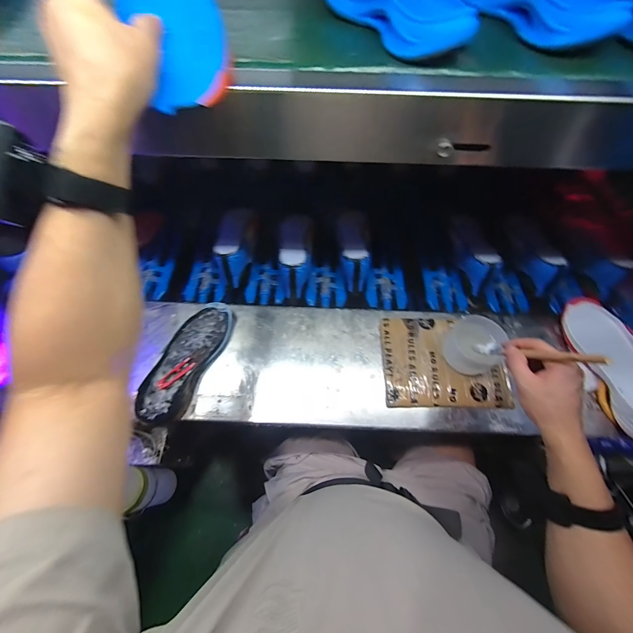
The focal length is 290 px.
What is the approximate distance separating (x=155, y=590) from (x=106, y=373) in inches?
42.97

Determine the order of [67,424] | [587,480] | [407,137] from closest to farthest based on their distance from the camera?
[67,424]
[587,480]
[407,137]

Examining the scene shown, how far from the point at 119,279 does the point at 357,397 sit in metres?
0.423

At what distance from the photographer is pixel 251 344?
577 millimetres

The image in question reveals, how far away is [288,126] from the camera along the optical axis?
727 mm

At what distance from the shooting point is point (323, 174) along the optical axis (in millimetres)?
769

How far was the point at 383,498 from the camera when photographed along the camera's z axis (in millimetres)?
385

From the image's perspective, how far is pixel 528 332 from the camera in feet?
1.984

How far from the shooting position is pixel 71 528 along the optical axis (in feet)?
0.563

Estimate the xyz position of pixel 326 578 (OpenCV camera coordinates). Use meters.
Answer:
(0.008, 0.217, 0.238)

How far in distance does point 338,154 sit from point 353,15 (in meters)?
0.377

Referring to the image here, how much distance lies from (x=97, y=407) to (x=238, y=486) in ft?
3.689

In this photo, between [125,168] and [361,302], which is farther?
[361,302]

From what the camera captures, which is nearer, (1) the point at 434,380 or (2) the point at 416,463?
(1) the point at 434,380

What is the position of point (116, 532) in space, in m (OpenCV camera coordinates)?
(-0.138, 0.150, 0.198)

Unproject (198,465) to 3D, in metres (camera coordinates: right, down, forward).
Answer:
(-0.455, 0.577, 1.110)

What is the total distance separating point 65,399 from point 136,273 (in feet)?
0.390

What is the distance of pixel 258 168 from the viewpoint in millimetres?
804

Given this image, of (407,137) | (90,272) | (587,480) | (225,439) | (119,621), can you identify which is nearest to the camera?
(119,621)

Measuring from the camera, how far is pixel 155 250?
2.399 ft

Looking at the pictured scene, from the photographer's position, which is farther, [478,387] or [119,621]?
[478,387]

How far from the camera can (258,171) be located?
809mm

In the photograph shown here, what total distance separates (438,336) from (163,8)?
0.603 metres
